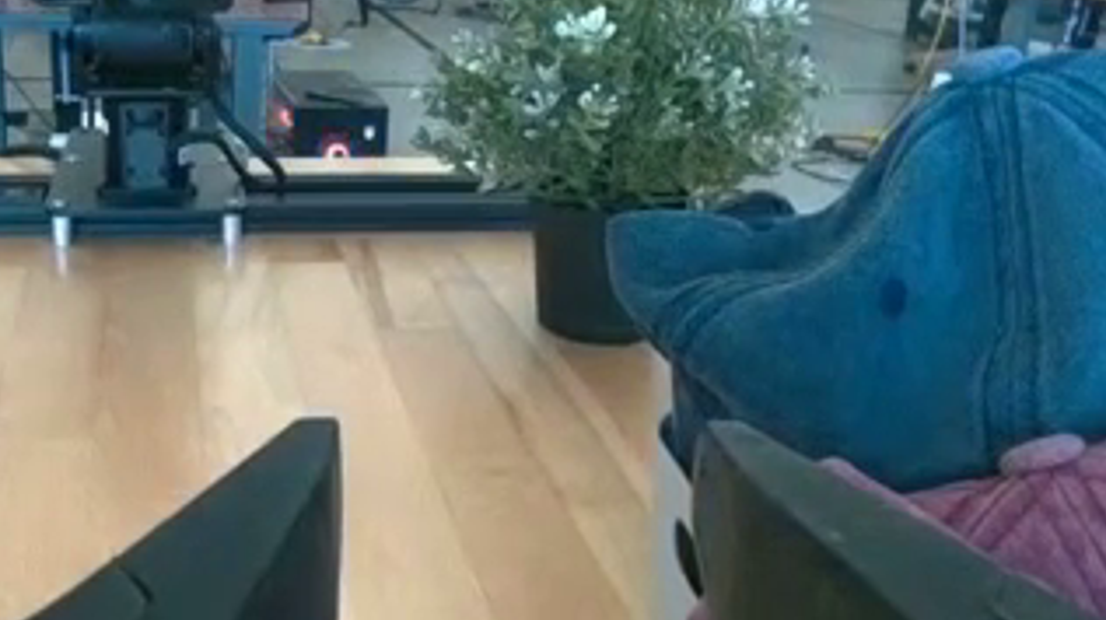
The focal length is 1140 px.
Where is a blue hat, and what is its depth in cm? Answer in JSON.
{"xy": [1079, 267], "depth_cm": 25.4}
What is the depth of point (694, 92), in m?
0.534
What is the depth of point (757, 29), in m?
0.538
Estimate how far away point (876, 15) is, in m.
4.136
